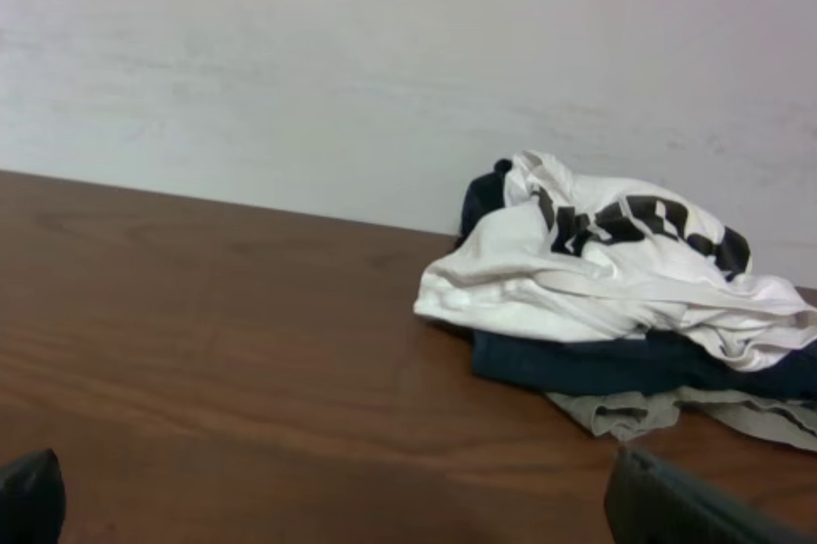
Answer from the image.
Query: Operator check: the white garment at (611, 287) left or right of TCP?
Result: Right
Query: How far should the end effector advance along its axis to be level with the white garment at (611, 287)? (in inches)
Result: 10.7 in
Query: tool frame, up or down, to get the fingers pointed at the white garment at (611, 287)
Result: Down
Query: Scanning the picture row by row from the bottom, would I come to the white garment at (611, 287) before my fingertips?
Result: No
